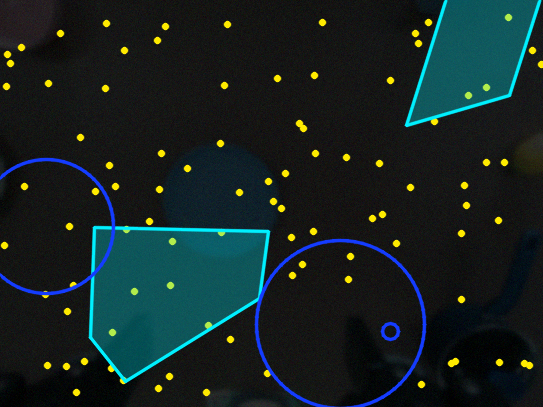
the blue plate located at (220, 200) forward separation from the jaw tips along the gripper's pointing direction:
16.9 inches
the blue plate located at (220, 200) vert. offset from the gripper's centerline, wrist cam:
0.7 inches up
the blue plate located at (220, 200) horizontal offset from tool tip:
3.2 inches to the left
